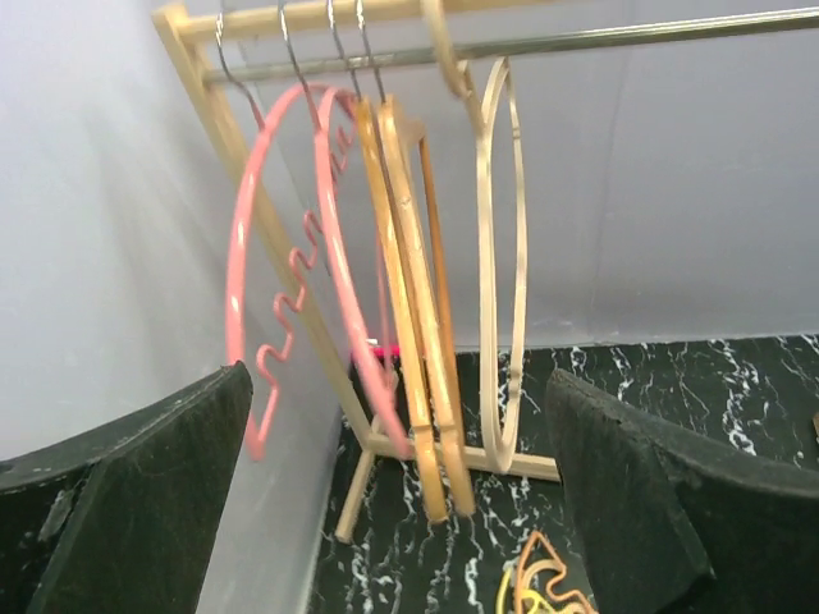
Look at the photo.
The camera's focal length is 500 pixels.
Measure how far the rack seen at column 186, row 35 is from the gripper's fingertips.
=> I'd put it at 12.1 in.
